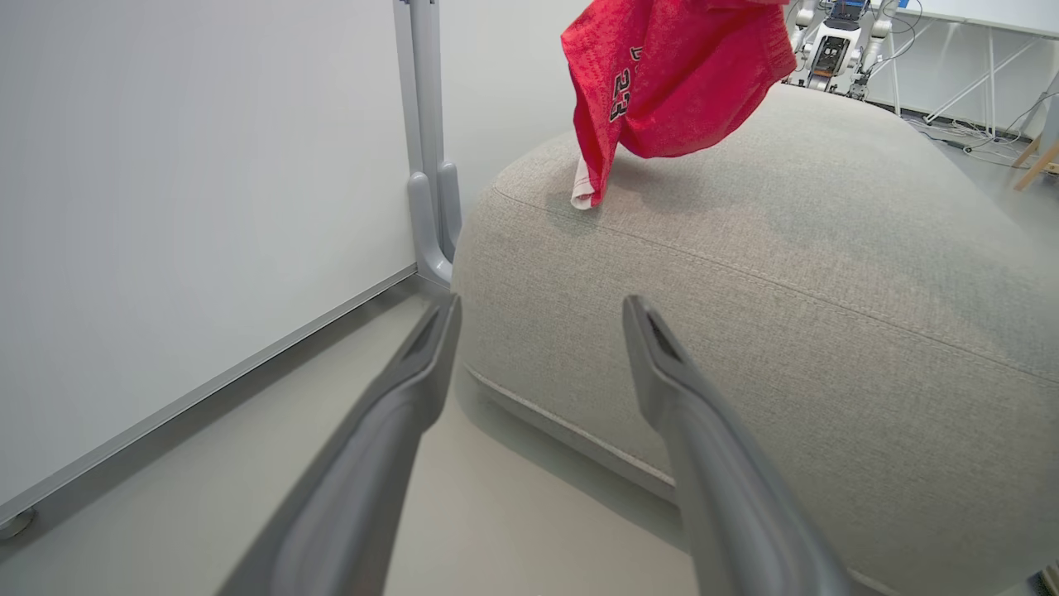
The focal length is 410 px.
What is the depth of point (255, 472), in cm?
45.5
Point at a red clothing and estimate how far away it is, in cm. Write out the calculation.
Location: (678, 60)
Edge pixels: (576, 106), (791, 70)
Size in the image = sqrt((791 - 576)**2 + (106 - 70)**2) = 218 px
Actual size ~ 15.3 cm
Depth = focal length * actual size / size in the image = 410 * 15.3 / 218 = 28.8 cm
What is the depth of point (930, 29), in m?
2.47
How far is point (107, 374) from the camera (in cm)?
37.1
